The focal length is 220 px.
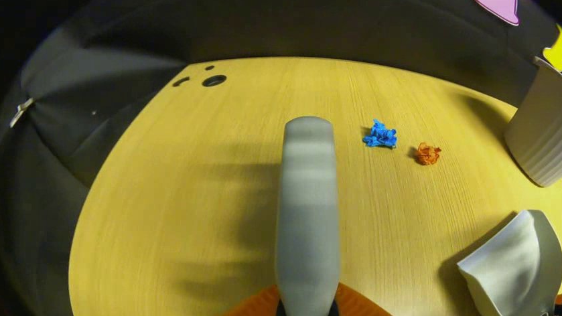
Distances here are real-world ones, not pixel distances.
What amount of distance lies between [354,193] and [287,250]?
163 millimetres

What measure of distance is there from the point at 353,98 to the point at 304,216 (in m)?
0.325

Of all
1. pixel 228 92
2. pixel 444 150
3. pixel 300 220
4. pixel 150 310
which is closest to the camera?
pixel 300 220

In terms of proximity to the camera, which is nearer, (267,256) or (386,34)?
(267,256)

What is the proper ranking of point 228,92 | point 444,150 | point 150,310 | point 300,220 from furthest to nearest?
point 228,92
point 444,150
point 150,310
point 300,220

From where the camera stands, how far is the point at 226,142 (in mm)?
308

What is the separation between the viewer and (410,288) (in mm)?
151

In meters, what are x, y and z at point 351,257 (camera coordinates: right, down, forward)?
(0.070, 0.113, 0.186)

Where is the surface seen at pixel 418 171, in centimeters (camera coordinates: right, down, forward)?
(18.6, 1.5, 24.7)

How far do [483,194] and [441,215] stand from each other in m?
0.104

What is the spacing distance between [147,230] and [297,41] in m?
0.511

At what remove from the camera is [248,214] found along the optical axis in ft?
0.751

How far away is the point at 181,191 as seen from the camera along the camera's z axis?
25.8 cm

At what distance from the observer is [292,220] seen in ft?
0.339

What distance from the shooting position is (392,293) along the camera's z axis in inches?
5.97

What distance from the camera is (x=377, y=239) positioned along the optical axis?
0.195 metres

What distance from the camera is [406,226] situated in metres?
0.199

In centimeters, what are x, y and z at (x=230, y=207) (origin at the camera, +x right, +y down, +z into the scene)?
(-6.0, 6.3, 23.7)

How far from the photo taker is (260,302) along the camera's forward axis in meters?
0.093

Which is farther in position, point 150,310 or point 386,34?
point 386,34

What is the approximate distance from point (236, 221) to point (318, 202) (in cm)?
14.5

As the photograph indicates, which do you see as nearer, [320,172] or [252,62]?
[320,172]

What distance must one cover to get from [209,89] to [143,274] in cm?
40.0
